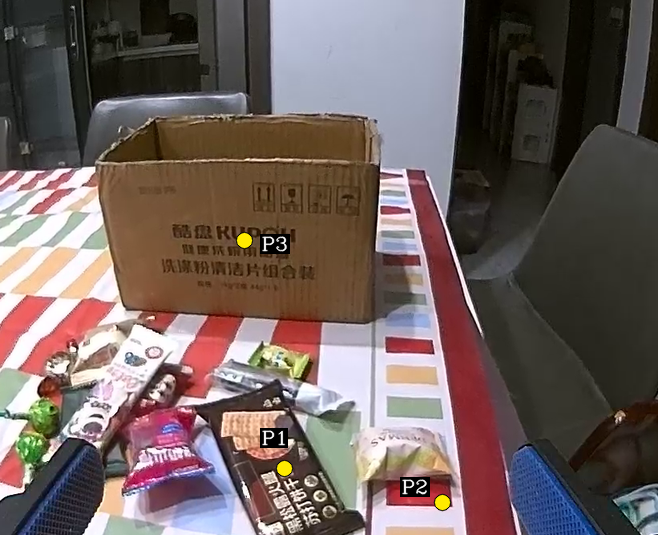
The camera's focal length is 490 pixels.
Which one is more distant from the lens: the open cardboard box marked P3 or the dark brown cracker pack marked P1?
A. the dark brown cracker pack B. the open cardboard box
B. the open cardboard box
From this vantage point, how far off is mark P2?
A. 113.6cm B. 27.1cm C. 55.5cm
B. 27.1cm
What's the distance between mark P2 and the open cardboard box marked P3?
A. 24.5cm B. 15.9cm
A. 24.5cm
